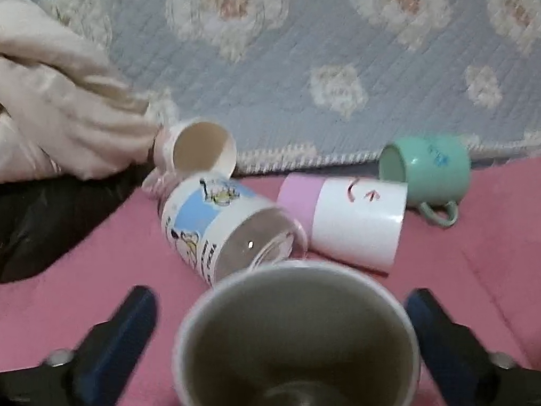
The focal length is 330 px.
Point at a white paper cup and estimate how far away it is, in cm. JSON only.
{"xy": [189, 147], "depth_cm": 35.2}
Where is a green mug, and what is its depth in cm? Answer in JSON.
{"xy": [432, 166], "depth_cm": 33.5}
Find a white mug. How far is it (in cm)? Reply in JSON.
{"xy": [272, 330], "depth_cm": 14.3}
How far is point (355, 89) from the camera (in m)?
0.485
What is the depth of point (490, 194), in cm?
39.1
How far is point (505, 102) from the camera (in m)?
0.502
